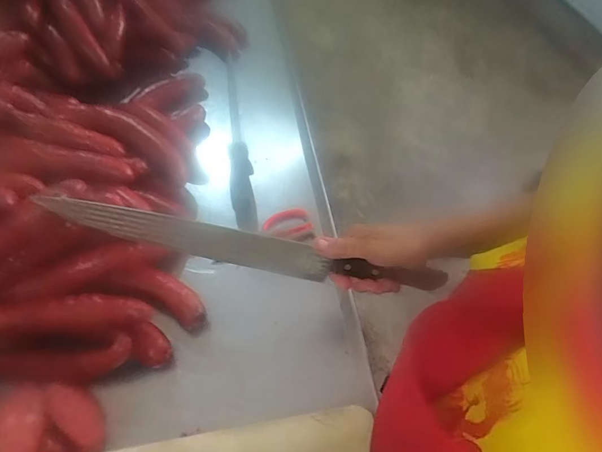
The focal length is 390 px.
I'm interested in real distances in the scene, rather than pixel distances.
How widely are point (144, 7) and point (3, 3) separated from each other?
23.4 centimetres

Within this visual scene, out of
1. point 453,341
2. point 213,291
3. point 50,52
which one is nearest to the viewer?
point 453,341

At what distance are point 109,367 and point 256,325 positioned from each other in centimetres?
19.1

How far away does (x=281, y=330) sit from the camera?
562 millimetres

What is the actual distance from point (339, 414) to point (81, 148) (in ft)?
1.686

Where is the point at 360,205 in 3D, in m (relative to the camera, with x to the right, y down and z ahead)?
(0.295, -0.103, 1.972)

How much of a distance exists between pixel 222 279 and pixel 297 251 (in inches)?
6.92

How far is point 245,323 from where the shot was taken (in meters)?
0.552

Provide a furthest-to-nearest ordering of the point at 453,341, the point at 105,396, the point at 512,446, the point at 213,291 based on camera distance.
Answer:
the point at 213,291
the point at 105,396
the point at 453,341
the point at 512,446

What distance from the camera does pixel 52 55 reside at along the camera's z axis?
2.263ft

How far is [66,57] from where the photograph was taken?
693mm

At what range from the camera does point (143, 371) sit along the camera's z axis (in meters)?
0.466

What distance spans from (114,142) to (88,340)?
288 mm

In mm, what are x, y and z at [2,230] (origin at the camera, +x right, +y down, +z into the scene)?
(-324, 5, 428)

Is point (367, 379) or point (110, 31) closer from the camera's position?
point (367, 379)

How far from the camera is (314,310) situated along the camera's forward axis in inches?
22.64

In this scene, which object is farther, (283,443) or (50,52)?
(50,52)

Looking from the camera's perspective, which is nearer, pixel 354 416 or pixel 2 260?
pixel 354 416

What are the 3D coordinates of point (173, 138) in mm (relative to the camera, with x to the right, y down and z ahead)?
(-215, -147, 666)

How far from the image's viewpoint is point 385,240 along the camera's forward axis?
15.39 inches

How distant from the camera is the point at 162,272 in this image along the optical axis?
20.17 inches

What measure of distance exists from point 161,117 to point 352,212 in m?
1.364

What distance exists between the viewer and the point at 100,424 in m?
0.436
